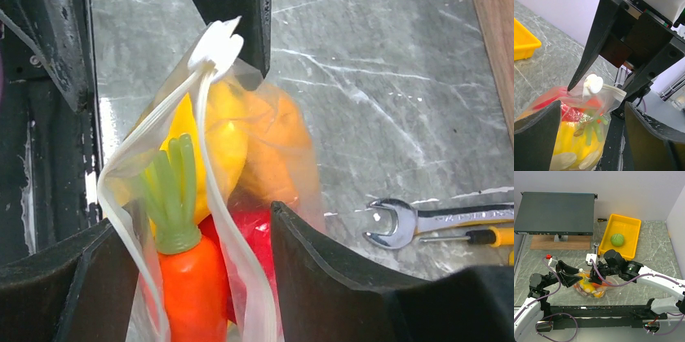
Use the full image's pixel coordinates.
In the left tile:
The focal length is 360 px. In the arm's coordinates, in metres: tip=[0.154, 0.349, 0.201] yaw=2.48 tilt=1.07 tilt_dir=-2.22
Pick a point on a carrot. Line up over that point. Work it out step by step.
Carrot: pixel (194, 287)
Going straight down, the gripper lands at: (219, 222)
Gap right in the image ≈ -0.004 m
Gap up in the image ≈ -0.031 m
Image right, in the arm's axes = (cos(yaw), sin(yaw)) = (cos(2.48), sin(2.48)) = (-0.789, 0.614)
Image up, in the arm's axes = (-sin(yaw), cos(yaw)) = (-0.614, -0.789)
Move = gap right × image right + gap up × image up = -0.004 × (-0.789, 0.614) + (-0.031) × (-0.614, -0.789) = (0.022, 0.022) m
Goal = tip + move = (0.154, 0.349) + (0.022, 0.022) = (0.176, 0.371) m
Length of the move = √(0.022² + 0.022²) = 0.031 m
Lined up before moving (within 0.02 m)? 0.031 ≥ 0.02, so no
